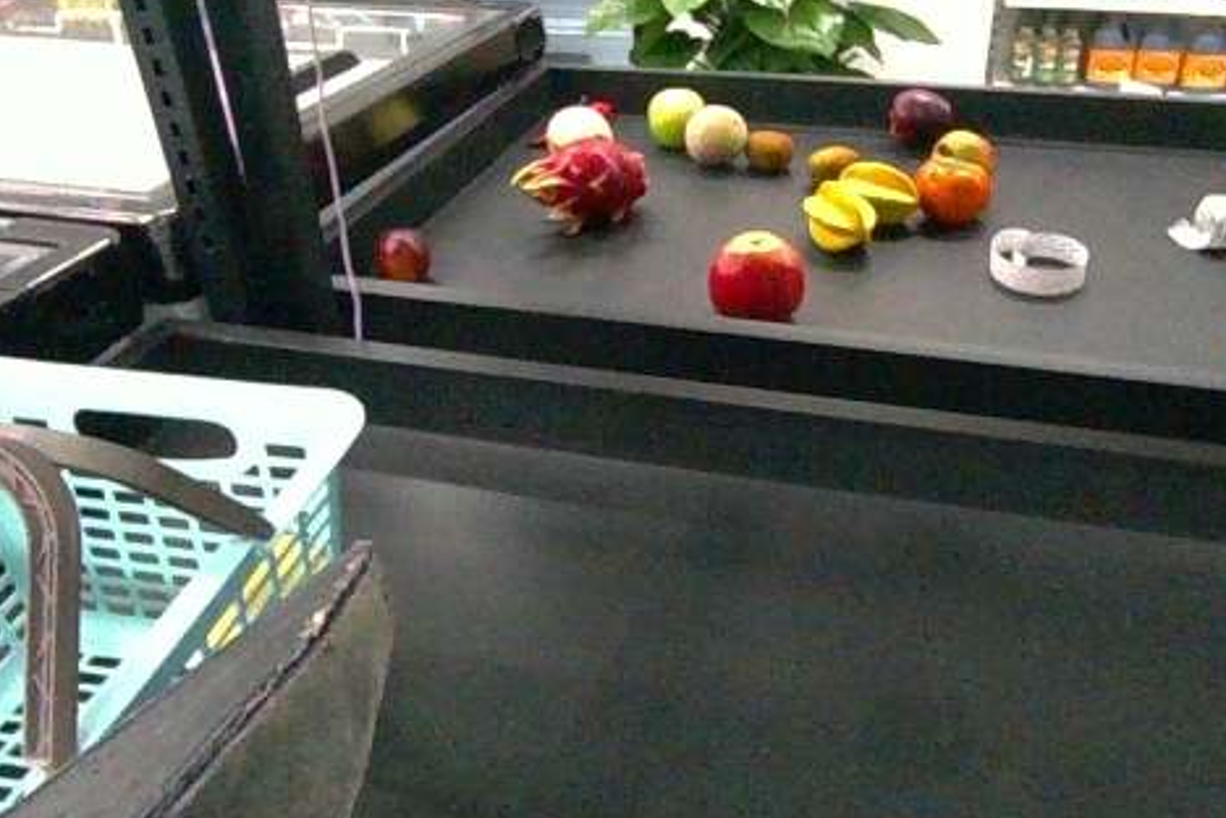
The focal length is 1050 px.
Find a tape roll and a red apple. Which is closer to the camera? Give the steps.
Tape roll: pixel (1036, 263), depth ≈ 115.4 cm
Red apple: pixel (755, 276), depth ≈ 104.6 cm
Comparison: 104.6 < 115.4
Closer to the camera: red apple
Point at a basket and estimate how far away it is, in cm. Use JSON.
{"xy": [163, 559], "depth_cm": 61.3}
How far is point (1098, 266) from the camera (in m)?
1.16
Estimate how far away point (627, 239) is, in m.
1.25
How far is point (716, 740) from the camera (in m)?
0.62
